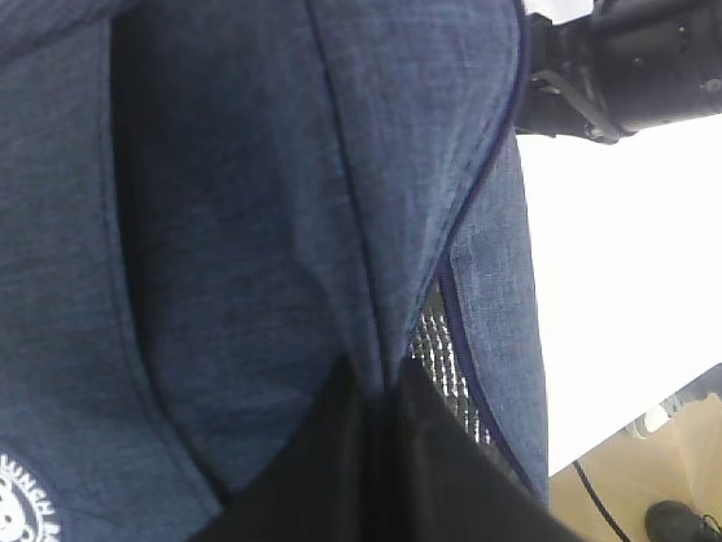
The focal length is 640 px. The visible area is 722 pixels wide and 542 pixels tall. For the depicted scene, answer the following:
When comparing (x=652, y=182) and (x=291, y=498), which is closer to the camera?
(x=291, y=498)

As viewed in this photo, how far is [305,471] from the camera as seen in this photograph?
0.266 ft

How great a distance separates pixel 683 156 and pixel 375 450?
1.463 ft

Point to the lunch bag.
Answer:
(213,179)

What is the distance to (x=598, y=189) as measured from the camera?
1.396 ft

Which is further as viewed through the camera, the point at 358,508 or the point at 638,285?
the point at 638,285

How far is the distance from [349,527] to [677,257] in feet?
1.49

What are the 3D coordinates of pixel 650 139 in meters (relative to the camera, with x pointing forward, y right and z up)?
(0.447, 0.204, 0.093)

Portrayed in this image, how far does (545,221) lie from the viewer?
1.336ft

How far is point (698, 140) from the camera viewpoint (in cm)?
46.7

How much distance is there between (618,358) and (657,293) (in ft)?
0.19

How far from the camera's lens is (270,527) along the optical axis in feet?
0.23

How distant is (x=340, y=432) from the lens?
0.09 meters

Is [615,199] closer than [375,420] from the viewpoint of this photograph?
No

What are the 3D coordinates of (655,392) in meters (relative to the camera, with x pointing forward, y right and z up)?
(0.452, 0.205, -0.084)

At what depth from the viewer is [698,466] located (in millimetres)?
1664

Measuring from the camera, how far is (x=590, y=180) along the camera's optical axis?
422mm

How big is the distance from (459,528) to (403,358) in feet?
0.15
